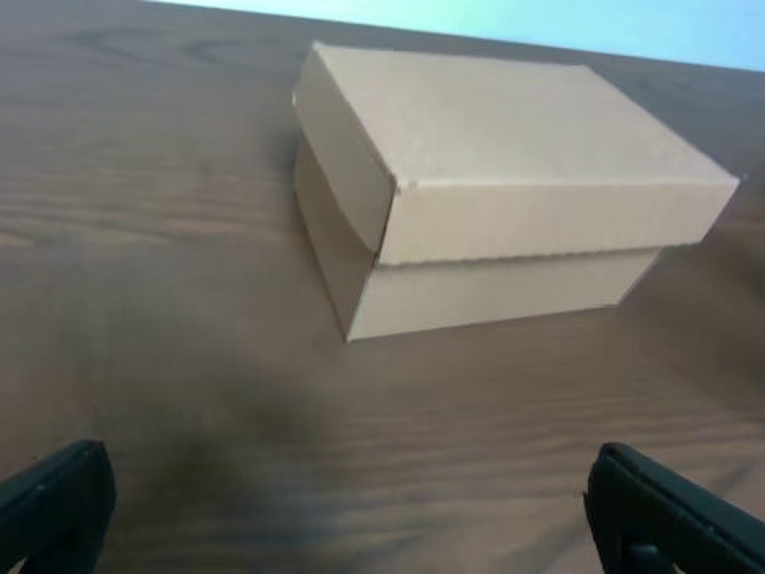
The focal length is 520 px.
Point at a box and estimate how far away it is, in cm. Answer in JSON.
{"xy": [499, 190], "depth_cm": 21.6}
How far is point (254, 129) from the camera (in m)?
0.40
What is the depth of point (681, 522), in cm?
7.0
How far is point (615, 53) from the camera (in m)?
0.69
